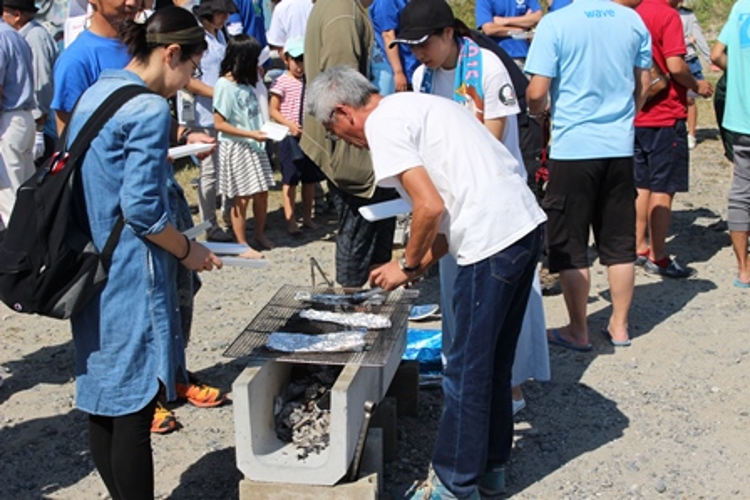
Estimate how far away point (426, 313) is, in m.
6.06
